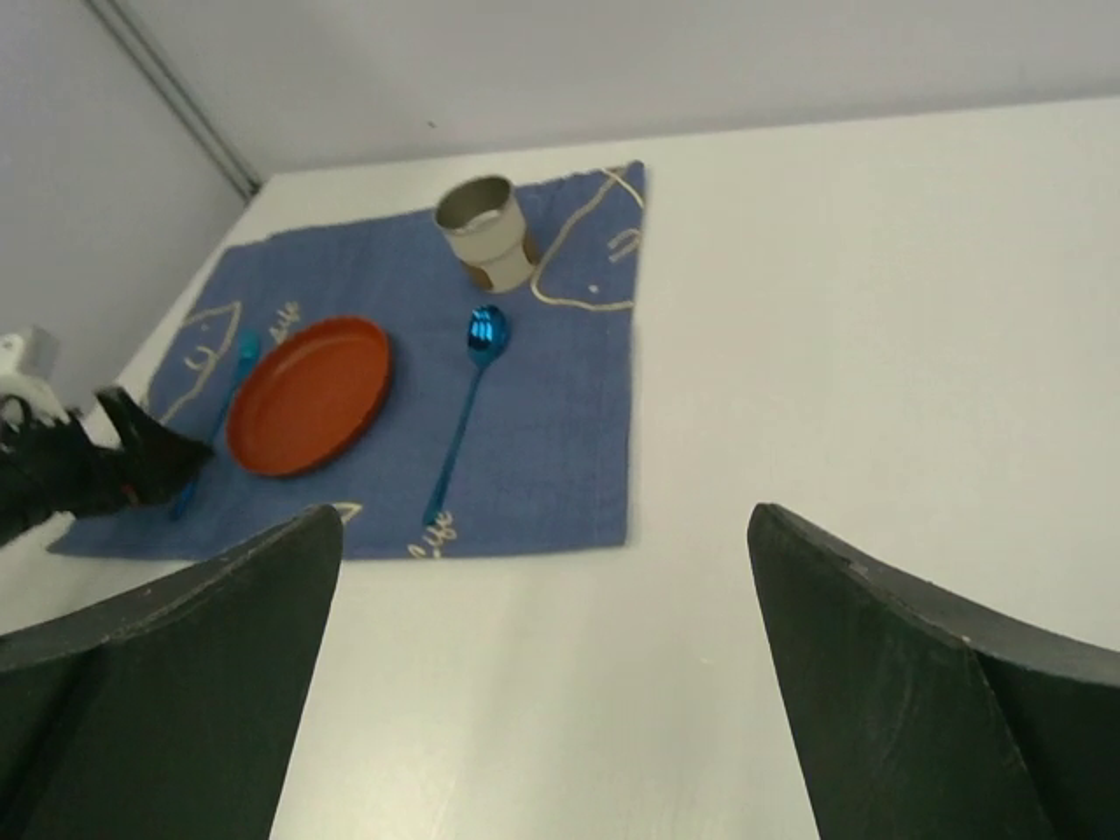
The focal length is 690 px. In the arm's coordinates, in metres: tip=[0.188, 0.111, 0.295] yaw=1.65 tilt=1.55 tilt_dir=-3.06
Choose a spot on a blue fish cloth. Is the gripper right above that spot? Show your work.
Blue fish cloth: pixel (543, 471)
Spot straight below the gripper: (710, 784)
Error right in the image ≈ -0.092 m
Error up in the image ≈ 0.216 m
Image right, in the arm's axes = (cos(yaw), sin(yaw)) = (cos(1.65), sin(1.65)) = (-0.079, 0.997)
Image up, in the arm's axes = (-sin(yaw), cos(yaw)) = (-0.997, -0.079)
Move = error right × image right + error up × image up = -0.092 × (-0.079, 0.997) + 0.216 × (-0.997, -0.079) = (-0.208, -0.109) m
Goal = tip + move = (0.188, 0.111) + (-0.208, -0.109) = (-0.020, 0.002) m
Length of the move = √((-0.208)² + (-0.109)²) = 0.235 m
Lined up (within 0.02 m)? 0.235 ≥ 0.02, so no
